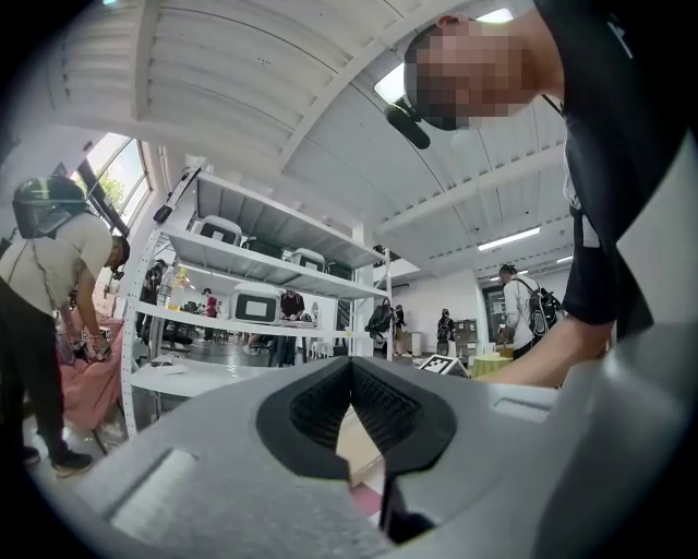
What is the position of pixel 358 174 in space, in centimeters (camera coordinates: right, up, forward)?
(13.8, 149.1, 213.5)

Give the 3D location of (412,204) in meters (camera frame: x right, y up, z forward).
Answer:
(1.130, 1.292, 2.658)

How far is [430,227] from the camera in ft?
10.61

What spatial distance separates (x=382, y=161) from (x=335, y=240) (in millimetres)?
1327

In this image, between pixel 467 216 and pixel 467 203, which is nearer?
pixel 467 203

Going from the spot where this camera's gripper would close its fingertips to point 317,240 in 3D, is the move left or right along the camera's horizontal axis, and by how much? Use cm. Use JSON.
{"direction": "left", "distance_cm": 33.3}

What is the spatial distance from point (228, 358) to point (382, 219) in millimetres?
5234

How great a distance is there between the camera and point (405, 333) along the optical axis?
5.65 m

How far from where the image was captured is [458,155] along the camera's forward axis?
1636 millimetres

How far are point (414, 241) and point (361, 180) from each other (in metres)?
2.20

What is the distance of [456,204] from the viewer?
2.50 meters

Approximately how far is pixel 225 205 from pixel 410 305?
20.145 ft

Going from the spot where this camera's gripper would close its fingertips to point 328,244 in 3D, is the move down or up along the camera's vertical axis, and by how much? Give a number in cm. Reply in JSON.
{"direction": "up", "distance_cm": 42.2}

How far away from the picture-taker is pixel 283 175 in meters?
1.96

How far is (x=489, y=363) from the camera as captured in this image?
4.482ft

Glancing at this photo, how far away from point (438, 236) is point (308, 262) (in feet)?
10.88

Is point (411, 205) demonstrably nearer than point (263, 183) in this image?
No

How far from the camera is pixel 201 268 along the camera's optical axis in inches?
48.81

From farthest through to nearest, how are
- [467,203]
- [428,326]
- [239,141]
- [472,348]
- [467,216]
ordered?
[428,326] > [472,348] > [467,216] > [467,203] > [239,141]

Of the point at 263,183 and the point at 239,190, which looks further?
the point at 263,183

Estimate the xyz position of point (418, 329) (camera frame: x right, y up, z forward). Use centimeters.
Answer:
(252.8, -186.7, 558.1)

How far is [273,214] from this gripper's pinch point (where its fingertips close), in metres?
1.47

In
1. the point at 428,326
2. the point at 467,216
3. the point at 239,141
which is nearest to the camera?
the point at 239,141

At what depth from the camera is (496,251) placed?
379.5 cm

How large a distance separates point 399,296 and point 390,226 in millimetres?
3895

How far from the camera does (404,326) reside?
592.6cm

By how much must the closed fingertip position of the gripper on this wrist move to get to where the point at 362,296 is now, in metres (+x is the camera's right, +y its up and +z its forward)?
(0.169, -0.181, 1.954)
